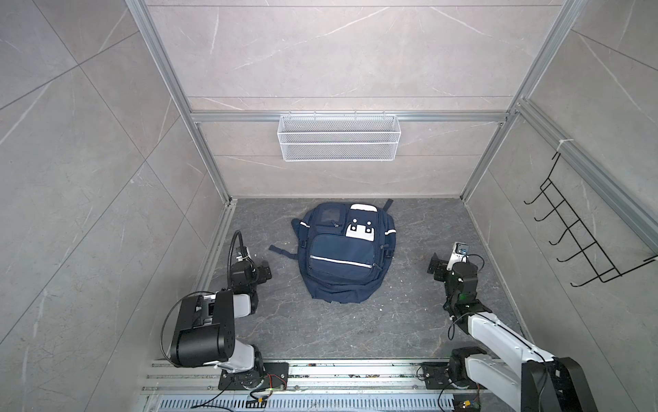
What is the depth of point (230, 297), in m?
0.501
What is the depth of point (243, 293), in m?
0.741
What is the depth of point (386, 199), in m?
1.229
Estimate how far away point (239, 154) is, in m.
1.083
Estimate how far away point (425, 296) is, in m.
0.920
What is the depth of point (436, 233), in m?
1.102
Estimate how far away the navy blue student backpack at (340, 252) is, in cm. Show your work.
True size ~ 43.6 cm
Edge pixels: (286, 256), (394, 248)
Size in pixels = sqrt((394 - 286)**2 + (256 - 248)**2) = 108 px
Focal length ~ 250 px
Depth = focal length * true size / size in pixels = 250 * 43.6 / 108 = 100.9 cm
